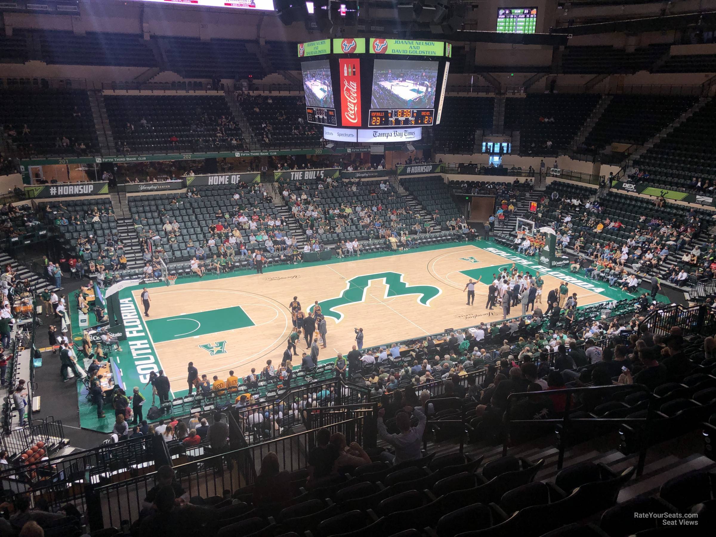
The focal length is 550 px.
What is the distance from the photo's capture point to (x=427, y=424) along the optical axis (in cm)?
869

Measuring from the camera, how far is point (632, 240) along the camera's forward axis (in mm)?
28234

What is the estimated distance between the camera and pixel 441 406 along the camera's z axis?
31.2 feet

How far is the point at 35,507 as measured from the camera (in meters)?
7.48

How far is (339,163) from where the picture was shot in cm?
4025

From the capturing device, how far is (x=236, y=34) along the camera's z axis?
40875 mm

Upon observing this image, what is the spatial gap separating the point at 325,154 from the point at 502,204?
12.6m

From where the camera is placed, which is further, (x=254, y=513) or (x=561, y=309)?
(x=561, y=309)

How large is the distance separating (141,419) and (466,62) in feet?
121

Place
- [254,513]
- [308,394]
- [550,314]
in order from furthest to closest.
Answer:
[550,314], [308,394], [254,513]

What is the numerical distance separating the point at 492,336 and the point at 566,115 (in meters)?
27.8

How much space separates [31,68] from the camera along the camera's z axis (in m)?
33.3

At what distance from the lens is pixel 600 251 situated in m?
29.1

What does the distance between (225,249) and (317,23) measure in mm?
12474

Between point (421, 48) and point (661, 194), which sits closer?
point (421, 48)

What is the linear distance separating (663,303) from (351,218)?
18036 mm

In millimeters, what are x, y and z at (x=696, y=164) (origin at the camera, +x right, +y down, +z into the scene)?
(18430, -5661, 29750)

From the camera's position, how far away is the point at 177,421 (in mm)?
12711

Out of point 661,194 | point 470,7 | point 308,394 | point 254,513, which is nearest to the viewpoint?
point 254,513

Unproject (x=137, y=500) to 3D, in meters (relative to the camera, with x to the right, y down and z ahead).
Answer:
(-2.87, 3.02, 7.12)

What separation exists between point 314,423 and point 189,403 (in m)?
6.45

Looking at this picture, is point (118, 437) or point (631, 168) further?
point (631, 168)

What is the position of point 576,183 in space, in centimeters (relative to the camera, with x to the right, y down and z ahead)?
(1422, -555, 3559)
